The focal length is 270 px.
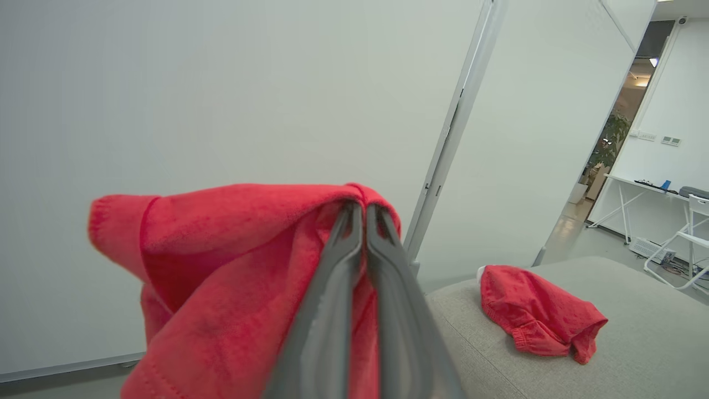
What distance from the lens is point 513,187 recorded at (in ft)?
3.400

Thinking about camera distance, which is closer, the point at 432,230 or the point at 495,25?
the point at 495,25

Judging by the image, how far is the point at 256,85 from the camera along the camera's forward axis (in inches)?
17.92

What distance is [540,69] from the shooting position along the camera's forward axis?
0.845 meters

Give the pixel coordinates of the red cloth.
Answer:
(222, 266)

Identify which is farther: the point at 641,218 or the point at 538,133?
the point at 641,218

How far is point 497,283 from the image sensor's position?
1.666ft

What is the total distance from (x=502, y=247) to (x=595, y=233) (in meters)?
3.378

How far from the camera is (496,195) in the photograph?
997 millimetres

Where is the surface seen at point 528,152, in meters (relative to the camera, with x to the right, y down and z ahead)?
(0.628, -0.134, 0.993)

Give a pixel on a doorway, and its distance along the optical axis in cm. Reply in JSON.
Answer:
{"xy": [626, 127], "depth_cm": 331.7}

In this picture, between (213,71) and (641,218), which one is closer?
(213,71)

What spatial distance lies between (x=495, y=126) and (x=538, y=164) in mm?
385

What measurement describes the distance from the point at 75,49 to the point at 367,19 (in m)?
0.446

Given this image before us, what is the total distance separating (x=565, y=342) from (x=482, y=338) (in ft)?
0.412

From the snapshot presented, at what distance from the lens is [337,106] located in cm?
54.7

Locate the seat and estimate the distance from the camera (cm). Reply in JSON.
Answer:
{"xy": [637, 333], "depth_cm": 53.4}

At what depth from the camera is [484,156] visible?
874 mm

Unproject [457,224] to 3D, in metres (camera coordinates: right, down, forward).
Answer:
(0.347, 0.127, 0.942)

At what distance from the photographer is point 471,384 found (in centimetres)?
42.2
